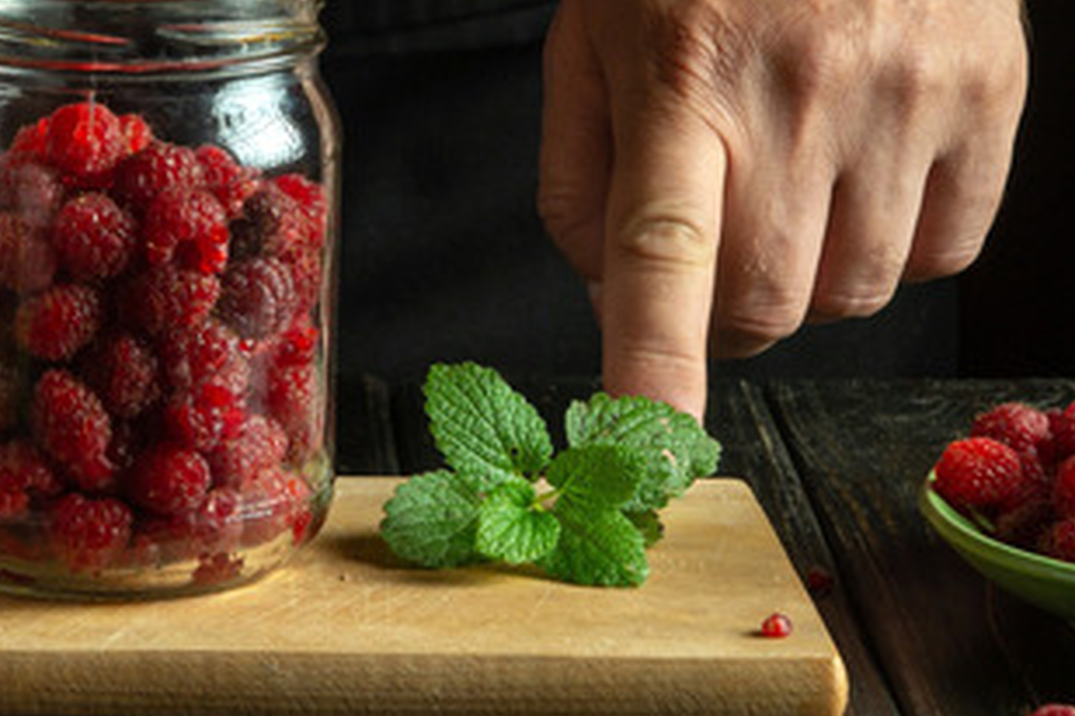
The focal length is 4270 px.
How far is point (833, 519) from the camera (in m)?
0.892
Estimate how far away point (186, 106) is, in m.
0.841
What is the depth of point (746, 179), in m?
0.888
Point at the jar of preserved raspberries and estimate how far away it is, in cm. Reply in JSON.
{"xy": [113, 265], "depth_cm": 80.5}
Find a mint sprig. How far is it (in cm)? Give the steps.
Location: (544, 481)
Endpoints: (394, 491), (711, 474)
Apparent size = √((711 - 394)² + (491 - 474)²) = 317 px
Actual size ≈ 6.3 cm
Depth = focal length · actual size / apparent size = 4270 · 6.3 / 317 = 84.9 cm
